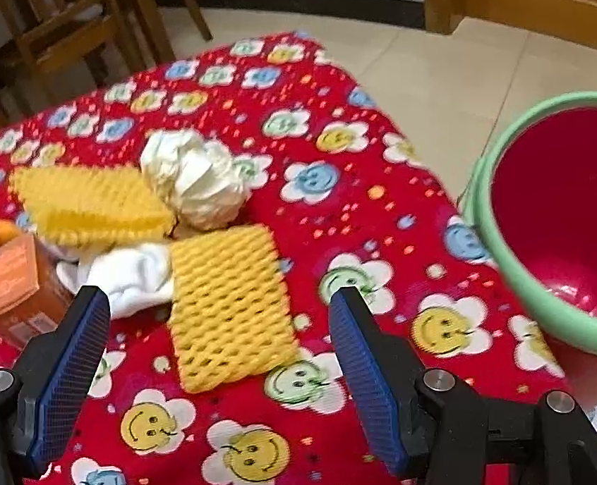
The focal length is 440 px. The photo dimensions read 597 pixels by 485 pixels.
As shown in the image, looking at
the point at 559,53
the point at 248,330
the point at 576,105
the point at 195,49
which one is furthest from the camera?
the point at 195,49

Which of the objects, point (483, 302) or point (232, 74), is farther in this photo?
point (232, 74)

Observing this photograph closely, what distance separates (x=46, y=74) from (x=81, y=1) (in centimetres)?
25.0

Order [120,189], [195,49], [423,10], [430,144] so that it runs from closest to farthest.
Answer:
[120,189]
[430,144]
[423,10]
[195,49]

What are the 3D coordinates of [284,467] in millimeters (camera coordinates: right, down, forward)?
(-2, 97, 171)

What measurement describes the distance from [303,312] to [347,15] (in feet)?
5.882

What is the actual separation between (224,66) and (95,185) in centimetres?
24.1

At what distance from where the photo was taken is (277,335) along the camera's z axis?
0.199 meters

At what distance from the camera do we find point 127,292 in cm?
20.0

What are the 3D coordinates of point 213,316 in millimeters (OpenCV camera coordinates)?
(-40, 36, 206)

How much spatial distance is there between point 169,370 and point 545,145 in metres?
0.358

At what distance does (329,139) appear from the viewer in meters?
0.307

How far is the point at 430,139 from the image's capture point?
1.148m

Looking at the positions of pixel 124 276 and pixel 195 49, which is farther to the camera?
pixel 195 49

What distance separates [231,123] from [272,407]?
0.237 m

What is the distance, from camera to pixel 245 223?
0.266m

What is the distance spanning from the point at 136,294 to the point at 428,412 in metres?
0.161

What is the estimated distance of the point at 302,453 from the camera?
17.4 centimetres

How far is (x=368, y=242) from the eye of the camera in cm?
24.2

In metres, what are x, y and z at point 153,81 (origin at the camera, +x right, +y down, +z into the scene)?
(-0.152, -0.171, 0.423)

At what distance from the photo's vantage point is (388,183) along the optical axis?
267 millimetres

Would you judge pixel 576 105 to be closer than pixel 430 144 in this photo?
Yes

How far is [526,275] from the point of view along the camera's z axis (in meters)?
0.245
